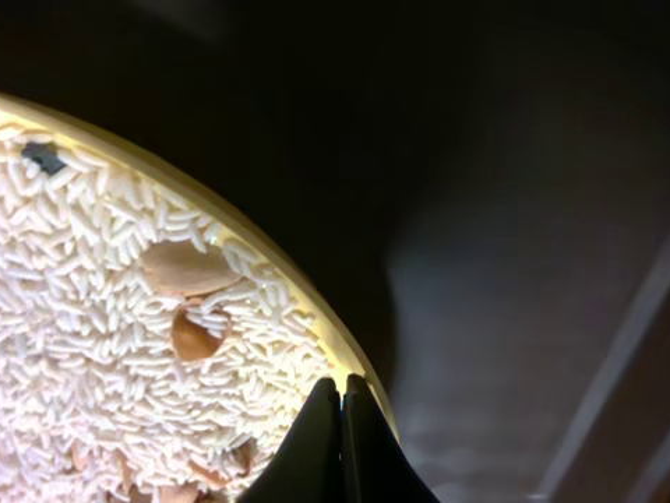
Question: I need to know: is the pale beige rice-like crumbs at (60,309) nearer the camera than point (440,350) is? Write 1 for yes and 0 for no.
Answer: 1

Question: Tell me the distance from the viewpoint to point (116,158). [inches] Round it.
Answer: About 4 inches.

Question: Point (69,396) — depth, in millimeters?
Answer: Roughly 112 millimeters.

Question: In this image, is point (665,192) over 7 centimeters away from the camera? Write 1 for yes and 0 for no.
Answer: 1

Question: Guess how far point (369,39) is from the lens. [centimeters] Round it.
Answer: 9 centimeters or so.

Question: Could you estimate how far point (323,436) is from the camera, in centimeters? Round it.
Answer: It's roughly 7 centimeters from the lens.

